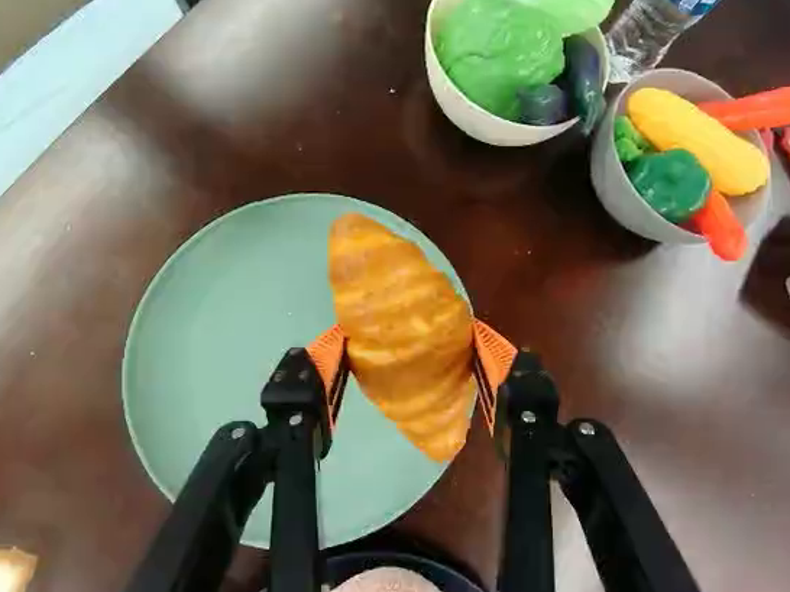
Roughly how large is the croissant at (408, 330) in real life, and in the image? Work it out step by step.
True size: about 13.0 cm
Edge pixels: (377, 223), (446, 460)
Apparent size = sqrt((446 - 377)^2 + (460 - 223)^2) = 247 px
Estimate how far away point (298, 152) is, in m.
0.314
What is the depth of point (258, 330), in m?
0.272
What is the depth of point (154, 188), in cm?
28.5
